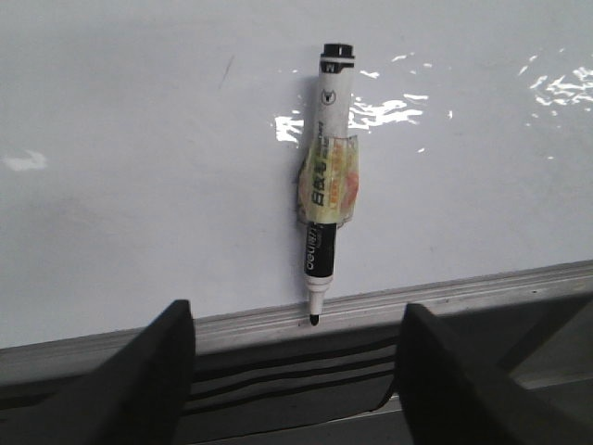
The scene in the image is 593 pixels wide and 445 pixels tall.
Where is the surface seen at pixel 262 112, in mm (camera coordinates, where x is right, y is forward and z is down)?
(-17, 220, -44)

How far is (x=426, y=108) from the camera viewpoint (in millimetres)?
229

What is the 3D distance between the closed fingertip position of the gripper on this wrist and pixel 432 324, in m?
0.035

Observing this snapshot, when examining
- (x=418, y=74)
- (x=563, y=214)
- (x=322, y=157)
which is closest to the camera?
(x=322, y=157)

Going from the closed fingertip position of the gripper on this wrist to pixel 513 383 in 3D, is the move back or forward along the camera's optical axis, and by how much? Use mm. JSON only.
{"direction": "back", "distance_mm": 36}

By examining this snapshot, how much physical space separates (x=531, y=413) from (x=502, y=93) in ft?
0.644

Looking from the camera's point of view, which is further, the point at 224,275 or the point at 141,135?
the point at 224,275

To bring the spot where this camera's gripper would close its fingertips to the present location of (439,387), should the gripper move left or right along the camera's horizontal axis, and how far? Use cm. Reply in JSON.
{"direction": "right", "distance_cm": 2.7}

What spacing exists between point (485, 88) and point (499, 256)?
0.091 metres

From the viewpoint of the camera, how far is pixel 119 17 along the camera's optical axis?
8.01 inches

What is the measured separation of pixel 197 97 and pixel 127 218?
0.222 ft

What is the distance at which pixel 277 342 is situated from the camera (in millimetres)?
243

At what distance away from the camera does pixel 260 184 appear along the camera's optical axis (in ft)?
0.746

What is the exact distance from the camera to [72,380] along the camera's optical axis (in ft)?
0.773

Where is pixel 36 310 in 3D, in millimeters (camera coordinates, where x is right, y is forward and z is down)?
(-128, 227, 52)

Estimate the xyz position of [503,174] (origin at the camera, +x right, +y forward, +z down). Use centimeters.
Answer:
(10.9, 24.3, -1.5)

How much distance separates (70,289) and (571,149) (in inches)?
10.50

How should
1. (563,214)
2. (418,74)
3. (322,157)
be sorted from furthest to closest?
1. (563,214)
2. (418,74)
3. (322,157)

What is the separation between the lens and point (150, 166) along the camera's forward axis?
21.9 cm

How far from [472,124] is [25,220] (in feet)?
0.731

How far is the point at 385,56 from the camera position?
22.1 centimetres

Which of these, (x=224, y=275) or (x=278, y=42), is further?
(x=224, y=275)

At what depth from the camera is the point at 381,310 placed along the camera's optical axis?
0.250 m

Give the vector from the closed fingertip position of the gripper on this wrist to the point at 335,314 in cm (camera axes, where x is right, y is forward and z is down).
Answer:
(2.1, 13.1, 2.7)

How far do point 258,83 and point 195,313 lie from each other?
0.398ft

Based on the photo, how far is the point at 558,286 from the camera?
0.847 feet

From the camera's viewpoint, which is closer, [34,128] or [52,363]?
[34,128]
